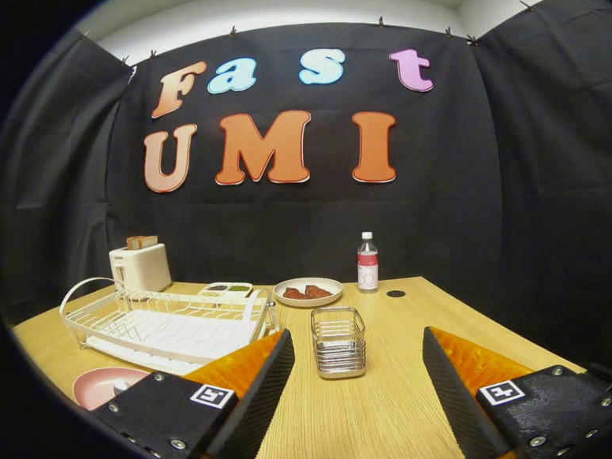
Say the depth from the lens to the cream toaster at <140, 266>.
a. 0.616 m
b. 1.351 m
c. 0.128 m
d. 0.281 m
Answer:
a
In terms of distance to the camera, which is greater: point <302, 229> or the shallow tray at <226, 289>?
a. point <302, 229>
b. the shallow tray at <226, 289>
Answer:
a
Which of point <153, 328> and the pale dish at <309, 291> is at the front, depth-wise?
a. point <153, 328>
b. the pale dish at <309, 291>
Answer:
a
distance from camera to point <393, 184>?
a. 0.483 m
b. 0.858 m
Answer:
b
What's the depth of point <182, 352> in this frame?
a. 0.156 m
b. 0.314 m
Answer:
b
